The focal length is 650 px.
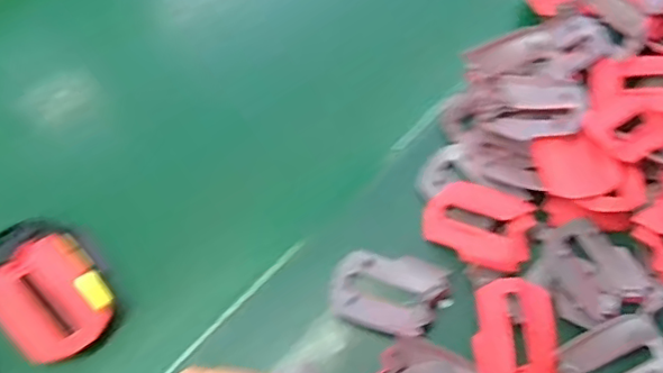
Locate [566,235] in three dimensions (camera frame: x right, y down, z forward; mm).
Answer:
(179, 36, 471)

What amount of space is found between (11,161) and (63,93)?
0.113 meters

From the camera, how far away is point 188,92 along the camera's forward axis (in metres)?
1.086

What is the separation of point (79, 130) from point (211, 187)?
0.630ft

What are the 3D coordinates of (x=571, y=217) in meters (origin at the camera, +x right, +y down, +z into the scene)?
(0.184, 0.022, 0.474)

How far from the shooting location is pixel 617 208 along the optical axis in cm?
45.4

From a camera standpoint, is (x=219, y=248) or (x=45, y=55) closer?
(x=45, y=55)

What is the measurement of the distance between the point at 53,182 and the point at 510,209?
2.336 ft

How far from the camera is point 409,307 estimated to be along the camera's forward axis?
46.3cm

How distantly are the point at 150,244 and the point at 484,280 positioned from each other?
2.299 feet

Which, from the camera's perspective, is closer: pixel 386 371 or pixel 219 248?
pixel 386 371

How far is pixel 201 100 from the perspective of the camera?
3.593 feet

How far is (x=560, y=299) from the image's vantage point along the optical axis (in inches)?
17.66

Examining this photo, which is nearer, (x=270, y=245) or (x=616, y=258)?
(x=616, y=258)

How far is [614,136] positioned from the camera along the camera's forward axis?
470 mm

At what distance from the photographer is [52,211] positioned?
38.64 inches

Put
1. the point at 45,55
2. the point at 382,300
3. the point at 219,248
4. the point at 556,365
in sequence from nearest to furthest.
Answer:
the point at 556,365 → the point at 382,300 → the point at 45,55 → the point at 219,248

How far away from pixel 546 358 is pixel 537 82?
221 mm

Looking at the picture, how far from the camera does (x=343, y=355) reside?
46.0 centimetres

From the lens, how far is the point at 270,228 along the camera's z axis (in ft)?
3.662

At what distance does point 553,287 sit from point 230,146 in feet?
2.435

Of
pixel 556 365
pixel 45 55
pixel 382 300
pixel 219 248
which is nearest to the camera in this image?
pixel 556 365

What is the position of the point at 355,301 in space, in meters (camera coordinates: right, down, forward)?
(0.019, 0.084, 0.476)
